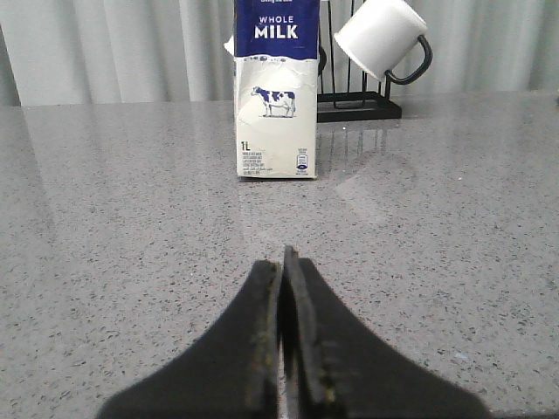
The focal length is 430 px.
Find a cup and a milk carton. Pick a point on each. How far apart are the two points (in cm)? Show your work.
Cup: pixel (385, 28), depth ≈ 53.1 cm
Milk carton: pixel (276, 30), depth ≈ 35.4 cm
Gap in the image plane ≈ 14.9 cm
Depth gap = 53.1 - 35.4 = 17.7 cm
Distance = √(gap in the image plane² + depth gap²) = √(14.9² + 17.7²) = 23.1 cm
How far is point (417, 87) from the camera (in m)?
0.788
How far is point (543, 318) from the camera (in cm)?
22.6
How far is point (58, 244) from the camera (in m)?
0.312
